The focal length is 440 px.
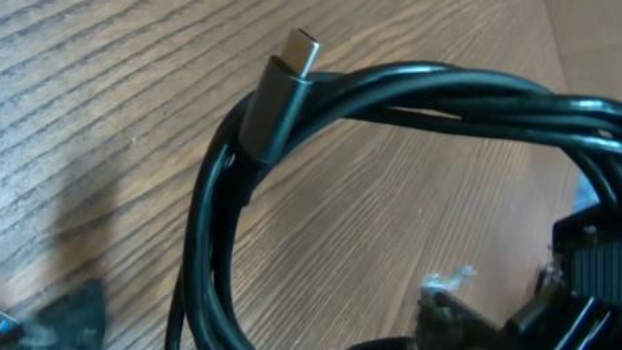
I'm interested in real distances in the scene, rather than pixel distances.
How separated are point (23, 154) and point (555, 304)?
17.9 cm

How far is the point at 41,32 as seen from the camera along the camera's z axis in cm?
14.2

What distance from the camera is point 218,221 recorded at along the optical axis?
0.355 ft

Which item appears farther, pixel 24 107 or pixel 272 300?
pixel 272 300

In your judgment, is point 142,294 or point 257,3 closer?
point 142,294

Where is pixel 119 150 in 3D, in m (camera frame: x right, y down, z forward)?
(-0.074, -0.009, 0.161)

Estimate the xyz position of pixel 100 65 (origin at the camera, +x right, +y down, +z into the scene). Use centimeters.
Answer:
(-8.1, -4.2, 15.8)

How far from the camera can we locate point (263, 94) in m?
0.088

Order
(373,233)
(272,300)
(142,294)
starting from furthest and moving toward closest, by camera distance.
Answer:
(373,233)
(272,300)
(142,294)

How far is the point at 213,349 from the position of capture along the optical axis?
0.113 m

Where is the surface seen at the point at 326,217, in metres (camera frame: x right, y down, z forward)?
(0.008, 0.024, 0.256)

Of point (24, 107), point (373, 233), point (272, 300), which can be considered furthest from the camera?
point (373, 233)

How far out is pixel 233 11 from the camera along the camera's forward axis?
0.213 meters

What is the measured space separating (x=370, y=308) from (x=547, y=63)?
24.16 inches

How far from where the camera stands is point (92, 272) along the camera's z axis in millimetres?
150

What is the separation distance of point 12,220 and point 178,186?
2.50 inches

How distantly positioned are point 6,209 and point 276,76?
0.106 m

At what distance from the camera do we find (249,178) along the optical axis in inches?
3.97

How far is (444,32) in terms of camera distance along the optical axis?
419mm

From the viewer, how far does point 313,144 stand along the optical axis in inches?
9.92

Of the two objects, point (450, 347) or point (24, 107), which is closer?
point (450, 347)

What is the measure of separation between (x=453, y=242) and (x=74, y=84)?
1.054 ft

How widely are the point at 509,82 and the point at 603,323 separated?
8.5 centimetres
